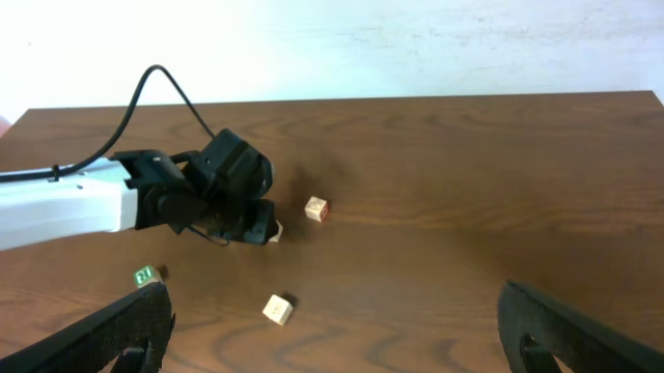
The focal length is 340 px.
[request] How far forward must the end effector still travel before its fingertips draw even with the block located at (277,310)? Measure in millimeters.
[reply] about 308 mm
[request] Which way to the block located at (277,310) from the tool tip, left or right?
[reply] left
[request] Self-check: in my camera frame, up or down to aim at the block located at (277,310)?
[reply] down
